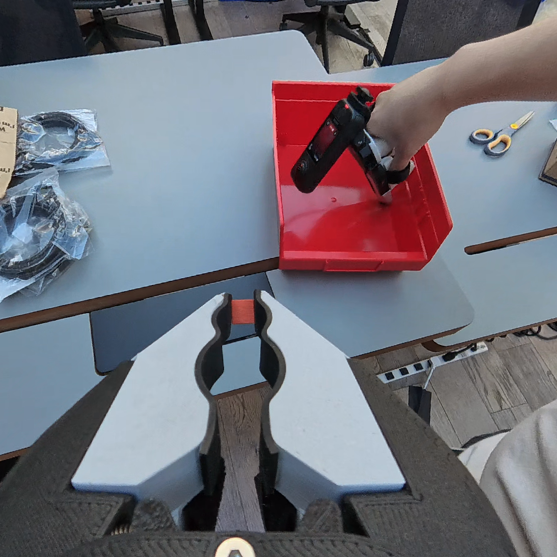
Give the depth of the spot at pixel (149, 493) relative to the camera. Answer: ~56 millimetres
What distance is the spot at pixel (231, 58) from the camera at? Answer: ~775 millimetres
Can you estimate how far the spot at pixel (149, 493) is from the spot at pixel (362, 216)? Answer: ~560 millimetres
What depth would a depth sensor at the camera report for the spot at pixel (225, 200)? Answer: ~566 millimetres
Check: the spot at pixel (362, 216) nearer than 1000 millimetres to camera? Answer: Yes
